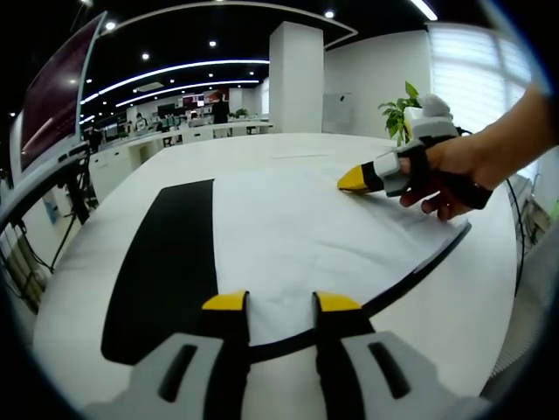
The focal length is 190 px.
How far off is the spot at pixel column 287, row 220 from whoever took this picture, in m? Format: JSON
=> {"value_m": 0.204}
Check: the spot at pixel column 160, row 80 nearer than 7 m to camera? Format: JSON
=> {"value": true}
